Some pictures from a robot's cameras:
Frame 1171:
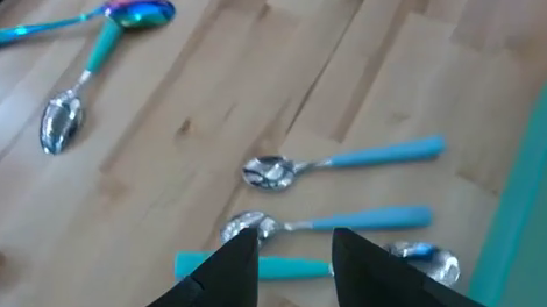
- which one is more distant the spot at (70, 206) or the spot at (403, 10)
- the spot at (403, 10)
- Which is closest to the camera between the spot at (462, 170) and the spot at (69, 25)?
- the spot at (462, 170)
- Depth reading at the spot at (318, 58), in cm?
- 34.9 cm
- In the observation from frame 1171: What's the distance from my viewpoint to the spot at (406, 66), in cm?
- 33.8 cm
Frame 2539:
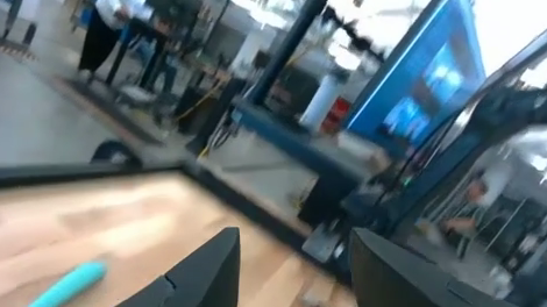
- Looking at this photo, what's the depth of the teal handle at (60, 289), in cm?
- 29.2 cm
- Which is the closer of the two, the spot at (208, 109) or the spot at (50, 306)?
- the spot at (50, 306)
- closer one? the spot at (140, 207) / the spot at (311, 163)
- the spot at (140, 207)
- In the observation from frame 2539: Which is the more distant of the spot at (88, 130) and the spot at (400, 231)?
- the spot at (88, 130)
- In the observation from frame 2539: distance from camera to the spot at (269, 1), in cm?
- 498.2 cm
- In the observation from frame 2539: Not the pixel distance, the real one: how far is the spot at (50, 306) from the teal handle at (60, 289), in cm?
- 1.8 cm
